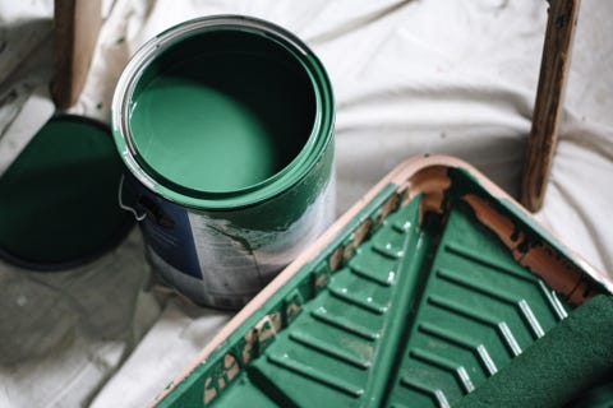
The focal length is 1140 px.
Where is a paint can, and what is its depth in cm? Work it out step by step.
Location: (225, 153)
Endpoints: (222, 15), (227, 306)
Apparent span = √((227 − 222)² + (306 − 15)²) = 291 px
True span ≈ 22.9 cm
Distance from the camera = focal length × true span / apparent span = 1140 × 22.9 / 291 = 89.7 cm
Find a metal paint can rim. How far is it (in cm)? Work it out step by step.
Location: (249, 191)
Endpoints: (111, 117), (333, 110)
Apparent span = √((333 − 111)² + (117 − 110)²) = 222 px
True span ≈ 16.9 cm
Distance from the camera = focal length × true span / apparent span = 1140 × 16.9 / 222 = 86.8 cm
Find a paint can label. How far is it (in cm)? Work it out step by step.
Location: (227, 250)
Endpoints: (151, 258), (325, 230)
Apparent span = √((325 − 151)² + (258 − 230)²) = 176 px
True span ≈ 14.2 cm
Distance from the camera = focal length × true span / apparent span = 1140 × 14.2 / 176 = 92.0 cm
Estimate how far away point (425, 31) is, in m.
1.09
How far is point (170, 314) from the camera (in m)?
1.00
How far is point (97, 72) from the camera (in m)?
1.08
